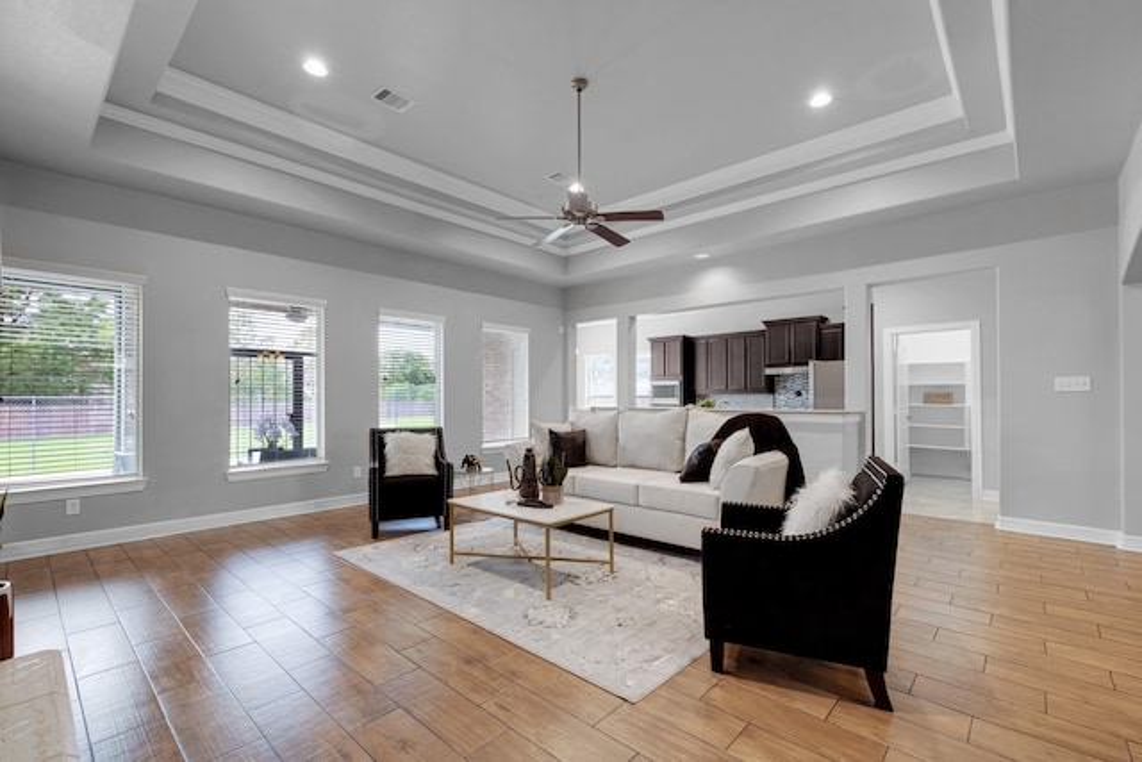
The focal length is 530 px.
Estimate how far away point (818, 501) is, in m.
2.25
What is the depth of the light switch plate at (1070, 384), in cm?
435.9
